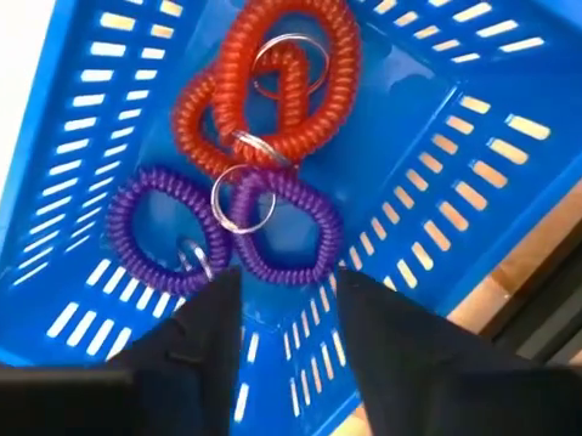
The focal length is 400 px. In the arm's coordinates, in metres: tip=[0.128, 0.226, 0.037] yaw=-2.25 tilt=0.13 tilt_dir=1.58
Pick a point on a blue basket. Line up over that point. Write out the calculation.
Blue basket: pixel (503, 96)
Going straight down, the gripper lands at: (297, 209)
Offset right in the picture ≈ 0.056 m
Offset up in the picture ≈ 0.047 m
Picture right, in the arm's axes = (cos(yaw), sin(yaw)) = (cos(-2.25), sin(-2.25)) = (-0.628, -0.778)
Picture up, in the arm's axes = (-sin(yaw), cos(yaw)) = (0.778, -0.628)
Move = offset right * picture right + offset up * picture up = 0.056 * (-0.628, -0.778) + 0.047 * (0.778, -0.628) = (0.001, -0.073) m
Target = tip + move = (0.128, 0.226) + (0.001, -0.073) = (0.129, 0.153) m
Length of the move = sqrt(0.001^2 + (-0.073)^2) = 0.073 m
Lined up before the move (within 0.02 m)? 0.073 >= 0.02, so no
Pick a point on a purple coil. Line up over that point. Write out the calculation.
Purple coil: pixel (181, 283)
Going straight down, the gripper lands at: (297, 209)
Offset right in the picture ≈ -0.043 m
Offset up in the picture ≈ -0.026 m
Picture right, in the arm's axes = (cos(yaw), sin(yaw)) = (cos(-2.25), sin(-2.25)) = (-0.628, -0.778)
Picture up, in the arm's axes = (-sin(yaw), cos(yaw)) = (0.778, -0.628)
Move = offset right * picture right + offset up * picture up = -0.043 * (-0.628, -0.778) + (-0.026) * (0.778, -0.628) = (0.007, 0.050) m
Target = tip + move = (0.128, 0.226) + (0.007, 0.050) = (0.135, 0.276) m
Length of the move = sqrt(0.007^2 + 0.050^2) = 0.050 m
Lined up before the move (within 0.02 m)? 0.050 >= 0.02, so no
